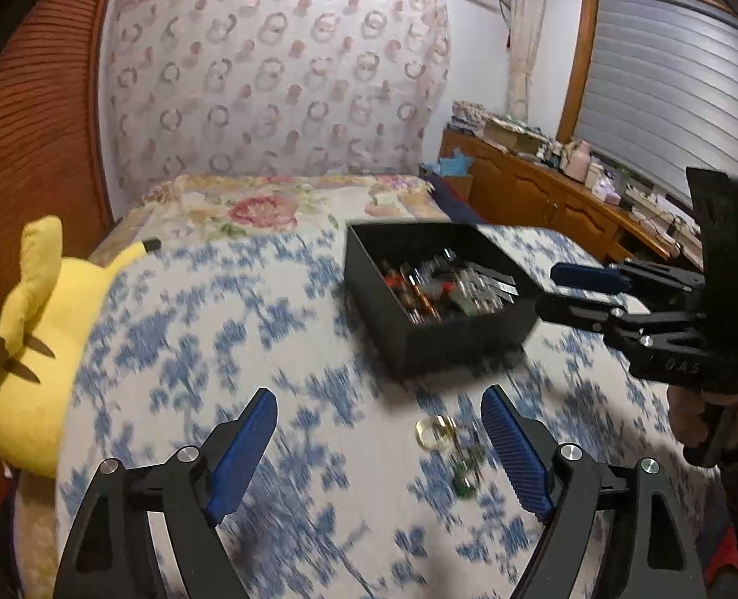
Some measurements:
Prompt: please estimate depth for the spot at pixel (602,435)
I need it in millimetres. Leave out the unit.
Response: 172

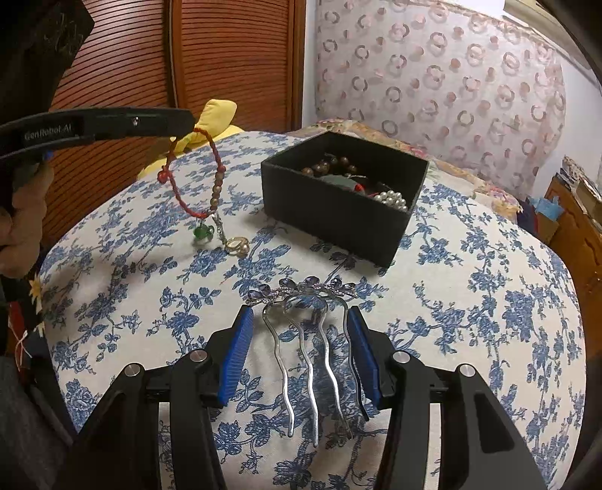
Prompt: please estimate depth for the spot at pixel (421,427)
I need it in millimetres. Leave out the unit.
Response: 44

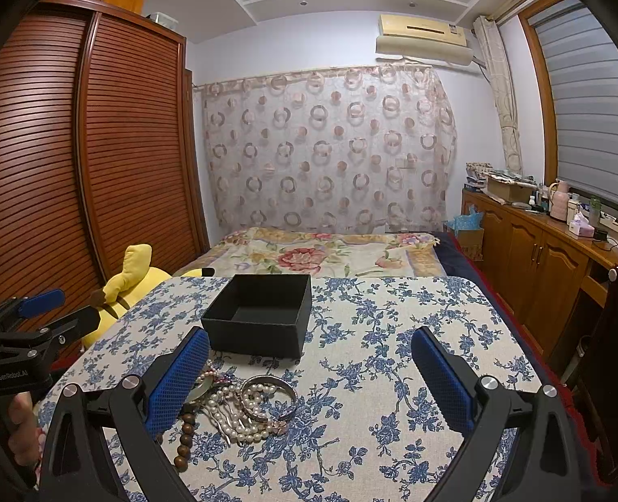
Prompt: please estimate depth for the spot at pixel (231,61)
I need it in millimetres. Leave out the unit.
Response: 1818

